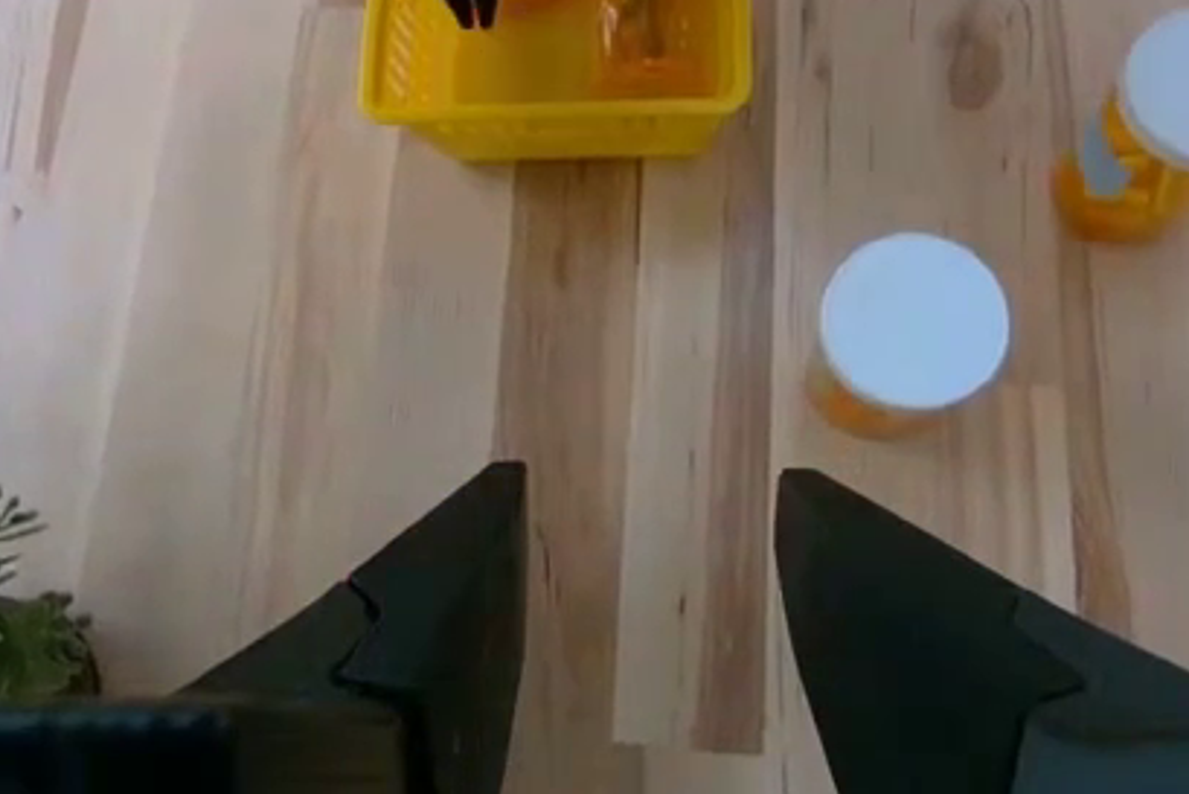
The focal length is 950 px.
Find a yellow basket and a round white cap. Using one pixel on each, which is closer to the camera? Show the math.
Yellow basket: pixel (510, 126), depth: about 28.0 cm
Round white cap: pixel (911, 312), depth: about 23.3 cm
Depths: 23.3 < 28.0
Closer: round white cap
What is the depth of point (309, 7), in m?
0.355
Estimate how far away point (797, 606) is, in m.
0.098
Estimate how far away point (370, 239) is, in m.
0.327
